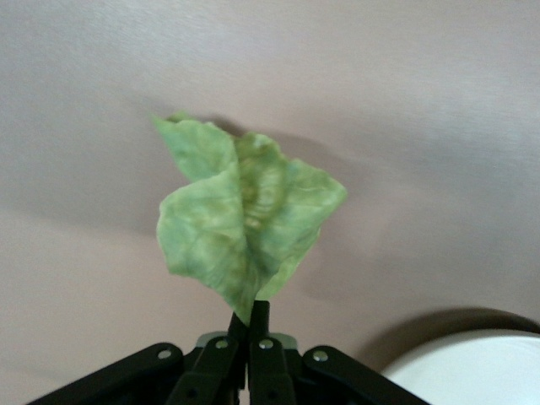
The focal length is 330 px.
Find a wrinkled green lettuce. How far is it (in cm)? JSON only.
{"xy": [237, 229], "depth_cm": 13.5}
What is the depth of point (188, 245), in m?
0.129
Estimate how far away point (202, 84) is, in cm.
19.7
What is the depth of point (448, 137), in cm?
20.0
